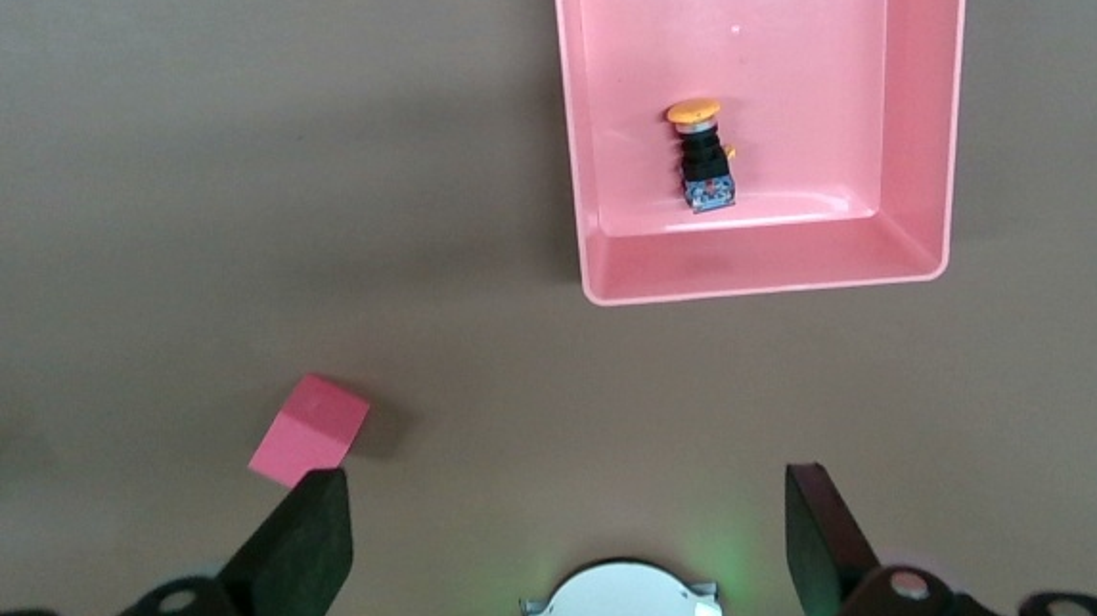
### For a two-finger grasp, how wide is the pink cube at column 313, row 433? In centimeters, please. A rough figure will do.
Approx. 6 centimeters.

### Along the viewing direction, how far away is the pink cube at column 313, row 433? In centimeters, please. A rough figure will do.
Approx. 57 centimeters.

